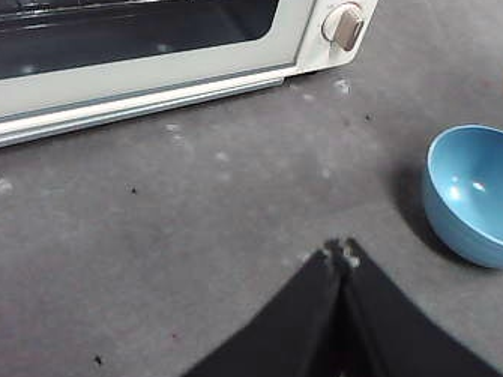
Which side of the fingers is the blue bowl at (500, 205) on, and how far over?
5.0 in to the right
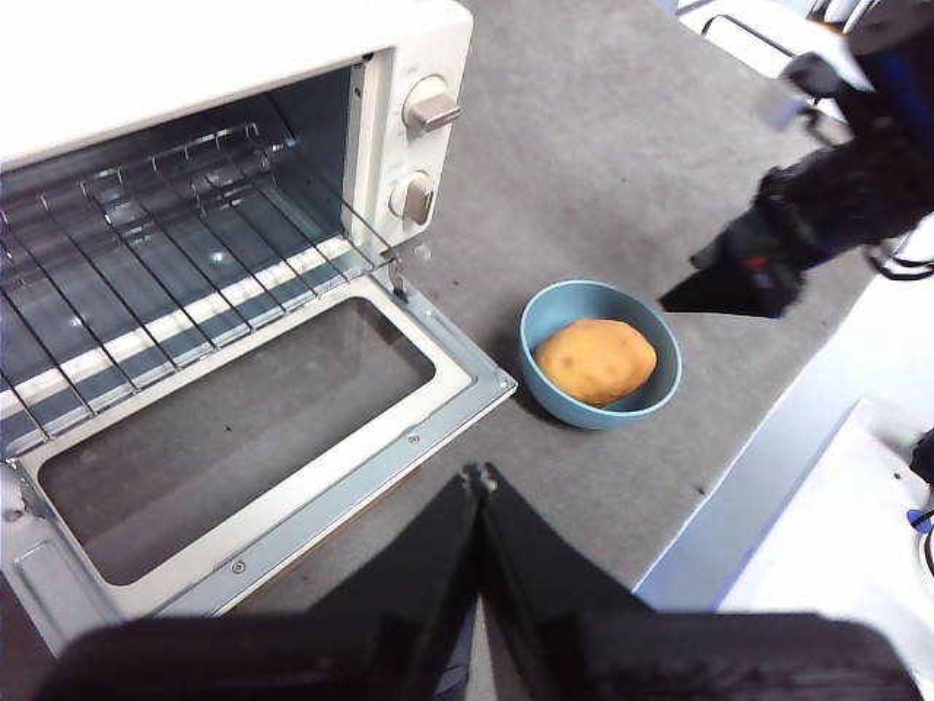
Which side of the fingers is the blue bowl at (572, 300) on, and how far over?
2.9 in to the right
